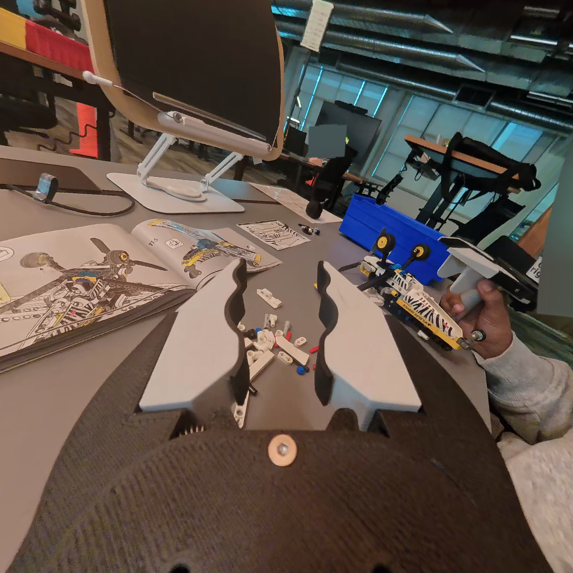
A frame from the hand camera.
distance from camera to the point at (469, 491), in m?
0.048

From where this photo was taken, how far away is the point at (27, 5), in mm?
1294

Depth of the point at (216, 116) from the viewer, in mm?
369

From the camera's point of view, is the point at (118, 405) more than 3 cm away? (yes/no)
yes

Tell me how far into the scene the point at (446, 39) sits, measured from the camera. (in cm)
359.3

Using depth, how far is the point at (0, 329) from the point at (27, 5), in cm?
226.6

